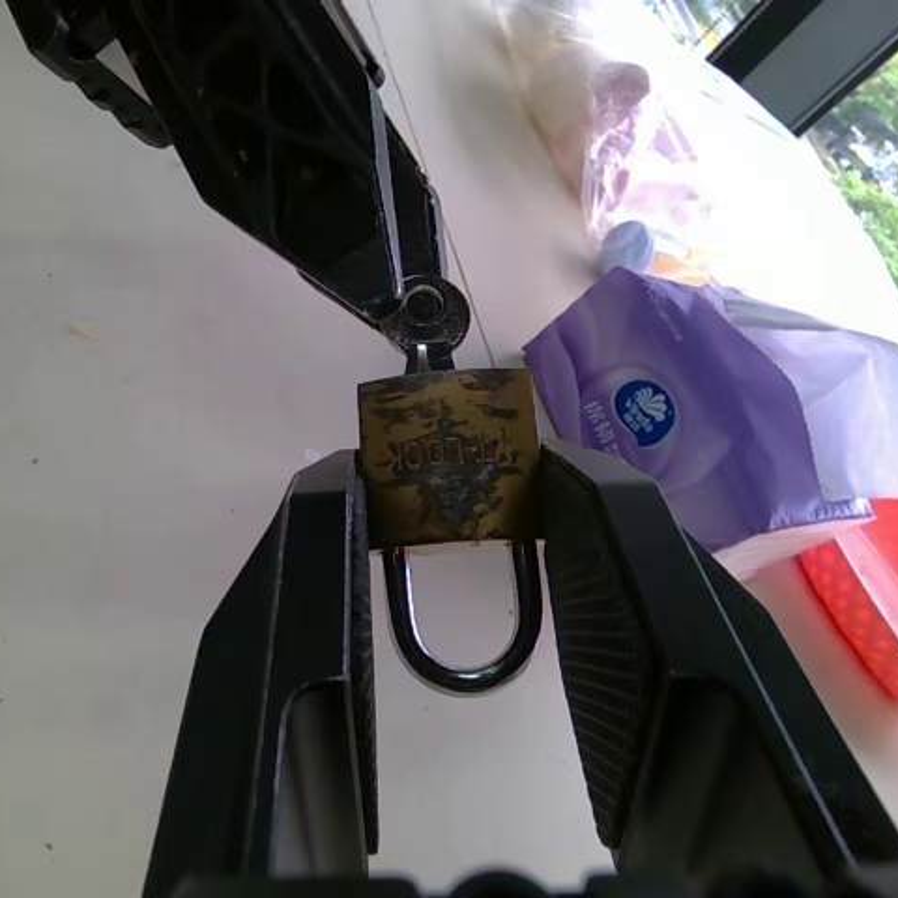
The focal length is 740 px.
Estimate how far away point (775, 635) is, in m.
0.063
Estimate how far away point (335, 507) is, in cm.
8.3
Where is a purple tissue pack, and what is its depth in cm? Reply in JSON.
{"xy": [650, 378], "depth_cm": 26.5}
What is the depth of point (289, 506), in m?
0.085
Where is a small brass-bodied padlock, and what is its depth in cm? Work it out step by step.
Pixel: (449, 440)
Edges: (361, 462), (537, 452)
Apparent span = √((537 − 361)² + (462 − 452)²) = 176 px
Actual span ≈ 2.3 cm
Depth = focal length × actual span ÷ apparent span = 740 × 2.3 ÷ 176 = 9.7 cm
